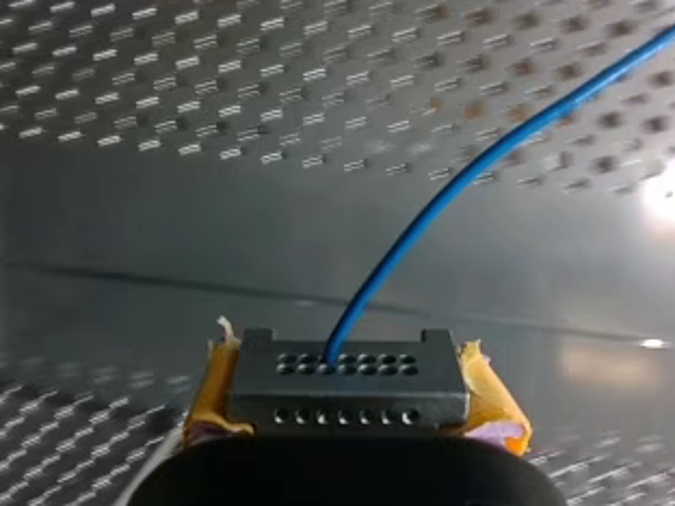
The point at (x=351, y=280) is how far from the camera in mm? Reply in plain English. From the look of it, the point at (x=351, y=280) is 320 millimetres from the camera.
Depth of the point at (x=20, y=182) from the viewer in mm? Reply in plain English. The z-distance from the camera to the point at (x=20, y=182) is 328 millimetres.
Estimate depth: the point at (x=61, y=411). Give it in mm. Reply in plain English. Relative to the camera, the point at (x=61, y=411) sits at a depth of 353 millimetres.
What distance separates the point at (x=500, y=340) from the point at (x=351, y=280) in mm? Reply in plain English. The vector from the point at (x=500, y=340) to the point at (x=351, y=280) has a length of 79 millimetres.
